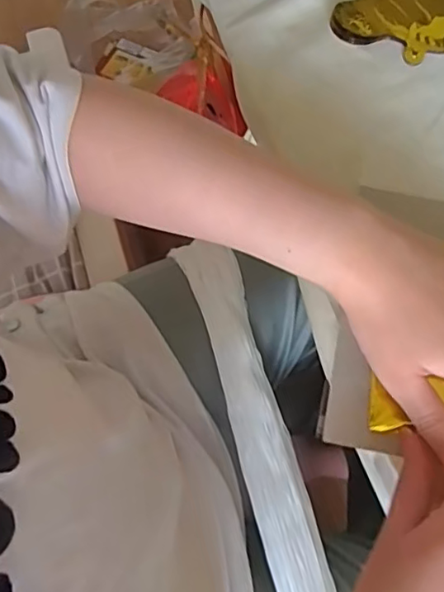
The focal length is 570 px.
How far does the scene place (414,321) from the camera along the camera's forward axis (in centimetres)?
30.6

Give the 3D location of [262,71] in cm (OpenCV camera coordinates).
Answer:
(3.1, -17.3, 41.2)

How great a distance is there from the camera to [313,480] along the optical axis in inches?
39.30

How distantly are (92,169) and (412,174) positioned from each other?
0.214 m

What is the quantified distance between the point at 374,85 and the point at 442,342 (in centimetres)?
21.0

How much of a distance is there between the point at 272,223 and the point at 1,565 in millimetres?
192

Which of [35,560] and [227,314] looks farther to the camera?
[227,314]

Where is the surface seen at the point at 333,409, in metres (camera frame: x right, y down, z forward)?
(0.068, 0.064, 0.347)

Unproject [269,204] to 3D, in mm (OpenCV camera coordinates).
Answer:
(28, -54, 320)

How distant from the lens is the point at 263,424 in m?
0.556

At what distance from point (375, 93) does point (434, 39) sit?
0.069 meters

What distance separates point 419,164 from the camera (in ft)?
1.257

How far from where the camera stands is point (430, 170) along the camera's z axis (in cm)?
38.2

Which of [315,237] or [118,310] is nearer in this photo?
[315,237]

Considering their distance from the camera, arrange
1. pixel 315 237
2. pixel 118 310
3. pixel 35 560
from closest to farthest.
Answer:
1. pixel 35 560
2. pixel 315 237
3. pixel 118 310

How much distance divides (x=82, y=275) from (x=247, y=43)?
0.429 m

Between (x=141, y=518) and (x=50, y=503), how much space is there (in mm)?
88

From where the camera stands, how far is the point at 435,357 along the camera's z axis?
0.998 ft

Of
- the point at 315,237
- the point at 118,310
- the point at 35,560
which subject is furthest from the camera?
the point at 118,310

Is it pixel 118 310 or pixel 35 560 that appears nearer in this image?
pixel 35 560

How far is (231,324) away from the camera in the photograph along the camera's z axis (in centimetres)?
58.0

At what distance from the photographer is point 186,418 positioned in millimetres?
554

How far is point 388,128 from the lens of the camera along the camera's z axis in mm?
392
